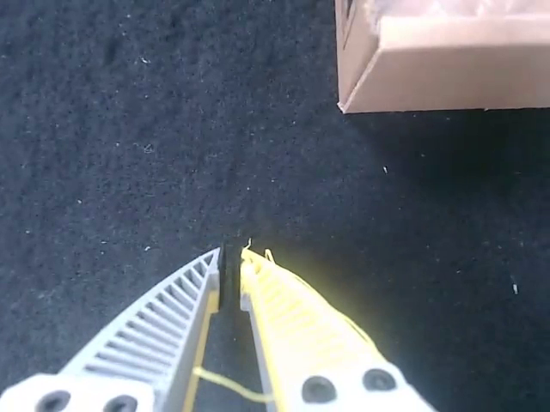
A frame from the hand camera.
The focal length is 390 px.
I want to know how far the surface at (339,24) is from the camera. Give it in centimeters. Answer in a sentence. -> The distance between the lens and the surface at (339,24) is 13.8 cm.
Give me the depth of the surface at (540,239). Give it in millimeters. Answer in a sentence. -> The surface at (540,239) appears at a camera distance of 134 mm.
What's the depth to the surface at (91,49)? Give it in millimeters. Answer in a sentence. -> The depth of the surface at (91,49) is 149 mm.
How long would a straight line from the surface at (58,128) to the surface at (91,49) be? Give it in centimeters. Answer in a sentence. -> Going straight from the surface at (58,128) to the surface at (91,49) covers 3.3 cm.
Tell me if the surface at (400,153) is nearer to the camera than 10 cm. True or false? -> false
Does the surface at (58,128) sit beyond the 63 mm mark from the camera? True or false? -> true
